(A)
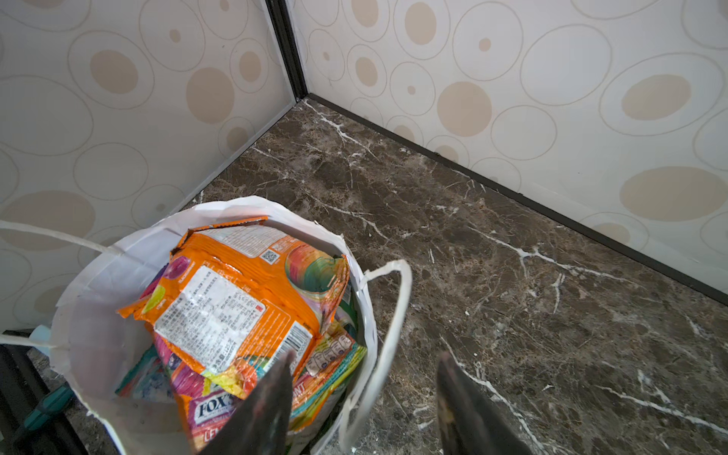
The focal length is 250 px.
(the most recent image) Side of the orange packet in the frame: left.
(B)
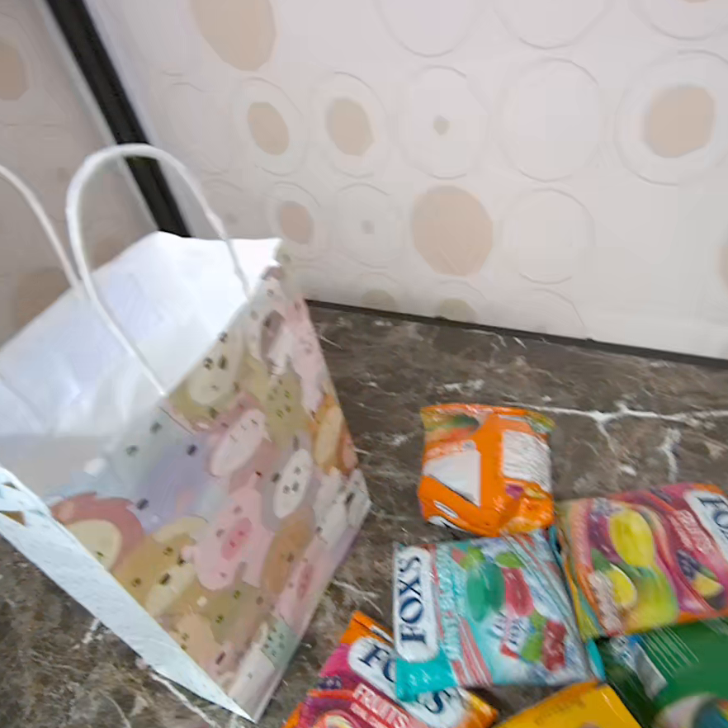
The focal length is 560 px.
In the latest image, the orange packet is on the right.
